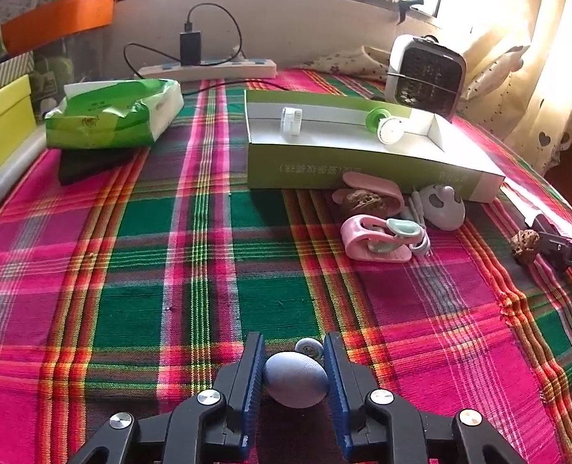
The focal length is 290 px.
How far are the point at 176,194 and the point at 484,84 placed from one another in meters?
0.710

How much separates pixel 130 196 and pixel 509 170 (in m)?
0.473

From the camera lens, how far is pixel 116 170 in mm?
222

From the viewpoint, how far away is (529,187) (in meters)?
0.315

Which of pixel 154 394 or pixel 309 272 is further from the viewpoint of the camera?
pixel 309 272

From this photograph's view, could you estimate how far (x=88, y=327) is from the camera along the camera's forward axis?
11.9cm

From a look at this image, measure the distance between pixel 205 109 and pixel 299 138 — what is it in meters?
0.135

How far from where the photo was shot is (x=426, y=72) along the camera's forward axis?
1.169ft

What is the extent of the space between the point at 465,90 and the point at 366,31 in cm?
27.1

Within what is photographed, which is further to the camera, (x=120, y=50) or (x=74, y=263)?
(x=120, y=50)

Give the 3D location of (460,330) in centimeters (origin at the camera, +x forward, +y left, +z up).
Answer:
(13.8, -9.8, -5.3)

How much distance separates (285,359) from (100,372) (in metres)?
0.087

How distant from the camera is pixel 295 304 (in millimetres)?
143

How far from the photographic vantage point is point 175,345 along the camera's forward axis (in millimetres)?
120

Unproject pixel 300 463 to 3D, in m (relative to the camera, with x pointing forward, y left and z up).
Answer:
(0.086, -0.005, -0.087)

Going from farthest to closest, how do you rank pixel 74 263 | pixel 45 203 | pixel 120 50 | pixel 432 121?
1. pixel 120 50
2. pixel 432 121
3. pixel 45 203
4. pixel 74 263

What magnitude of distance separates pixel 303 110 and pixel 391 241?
0.213m

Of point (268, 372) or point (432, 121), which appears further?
point (432, 121)

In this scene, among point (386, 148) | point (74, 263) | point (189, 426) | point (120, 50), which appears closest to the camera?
point (189, 426)

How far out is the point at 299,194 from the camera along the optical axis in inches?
8.31

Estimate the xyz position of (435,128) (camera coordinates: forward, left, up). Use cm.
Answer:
(32.8, -19.0, 13.9)

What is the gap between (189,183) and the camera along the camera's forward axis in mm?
211

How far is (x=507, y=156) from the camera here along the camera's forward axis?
395 millimetres
